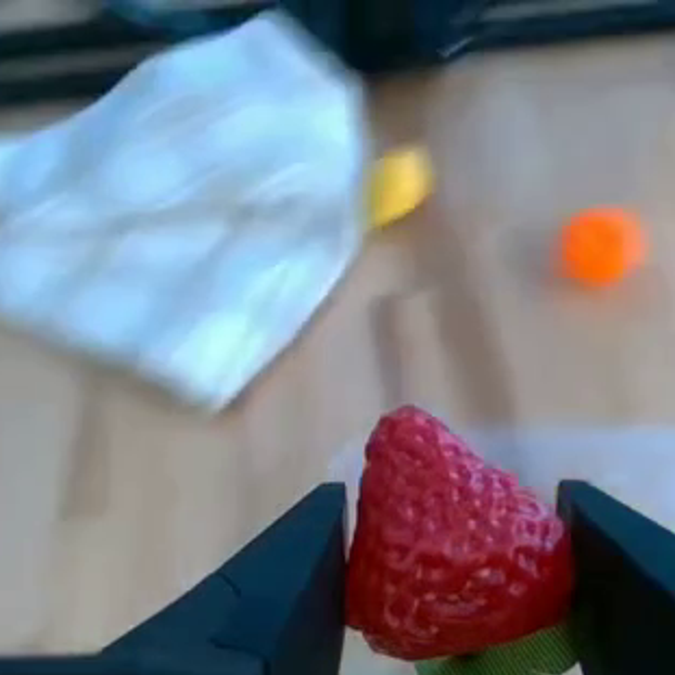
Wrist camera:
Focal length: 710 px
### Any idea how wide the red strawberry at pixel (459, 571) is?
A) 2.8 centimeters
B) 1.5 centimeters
A

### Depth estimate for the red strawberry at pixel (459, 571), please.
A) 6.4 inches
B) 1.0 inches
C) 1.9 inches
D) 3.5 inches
D

